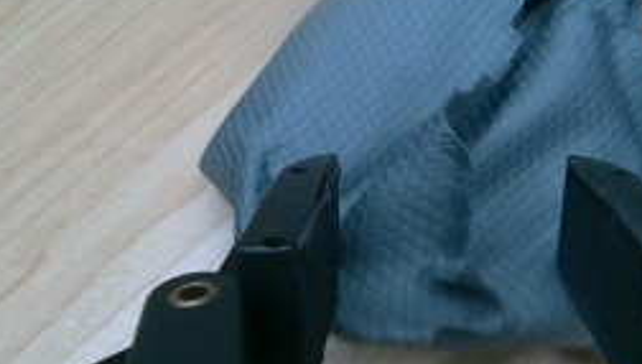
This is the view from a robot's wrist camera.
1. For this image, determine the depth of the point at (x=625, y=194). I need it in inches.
3.0 in
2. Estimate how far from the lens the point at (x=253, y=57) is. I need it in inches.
6.8 in
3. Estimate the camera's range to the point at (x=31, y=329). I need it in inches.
5.9 in
